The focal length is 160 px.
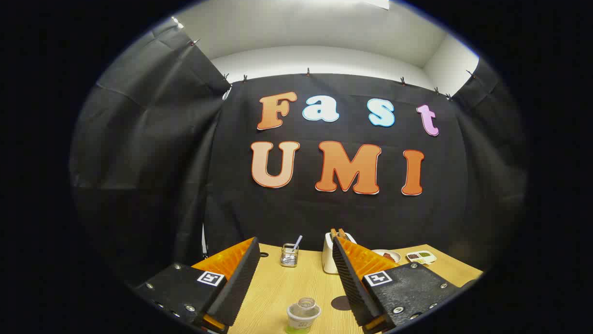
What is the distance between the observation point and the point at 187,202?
0.770 meters

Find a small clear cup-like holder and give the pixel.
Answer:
[289, 255]

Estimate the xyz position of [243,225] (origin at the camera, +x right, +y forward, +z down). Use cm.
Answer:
(-32.7, 87.4, 40.4)

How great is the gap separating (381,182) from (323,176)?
0.321 metres

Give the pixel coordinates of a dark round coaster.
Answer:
[341,303]

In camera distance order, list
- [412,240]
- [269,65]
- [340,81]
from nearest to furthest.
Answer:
[412,240], [340,81], [269,65]

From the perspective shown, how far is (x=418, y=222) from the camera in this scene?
0.674 m

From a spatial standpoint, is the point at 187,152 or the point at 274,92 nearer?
the point at 187,152

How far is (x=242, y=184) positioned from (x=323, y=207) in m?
0.494

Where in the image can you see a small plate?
(389, 256)

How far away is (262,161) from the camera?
911 millimetres

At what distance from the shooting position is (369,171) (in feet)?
2.551

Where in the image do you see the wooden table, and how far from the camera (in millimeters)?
(279, 288), 375 millimeters

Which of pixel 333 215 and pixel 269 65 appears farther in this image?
pixel 269 65

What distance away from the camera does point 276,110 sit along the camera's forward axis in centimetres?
98.4

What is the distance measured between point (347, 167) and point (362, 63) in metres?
1.177

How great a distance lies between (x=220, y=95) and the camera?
1.015 meters

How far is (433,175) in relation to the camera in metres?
0.712

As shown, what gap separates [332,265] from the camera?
462mm

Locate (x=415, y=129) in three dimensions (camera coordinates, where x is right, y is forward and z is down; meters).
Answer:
(0.777, 0.798, -0.292)

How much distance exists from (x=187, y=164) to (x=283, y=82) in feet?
3.085

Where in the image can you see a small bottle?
(303, 315)

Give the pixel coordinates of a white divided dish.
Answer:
[421, 257]
